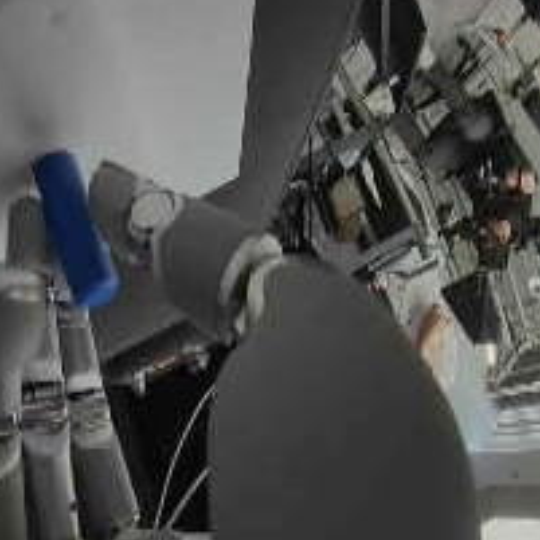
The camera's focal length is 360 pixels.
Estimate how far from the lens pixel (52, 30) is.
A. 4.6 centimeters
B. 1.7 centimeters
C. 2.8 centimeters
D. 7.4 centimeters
D. 7.4 centimeters
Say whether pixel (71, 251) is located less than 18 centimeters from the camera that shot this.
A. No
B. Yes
B. Yes
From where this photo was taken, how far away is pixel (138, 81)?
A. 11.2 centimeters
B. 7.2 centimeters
A. 11.2 centimeters
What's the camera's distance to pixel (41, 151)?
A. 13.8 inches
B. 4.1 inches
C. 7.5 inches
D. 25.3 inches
B. 4.1 inches
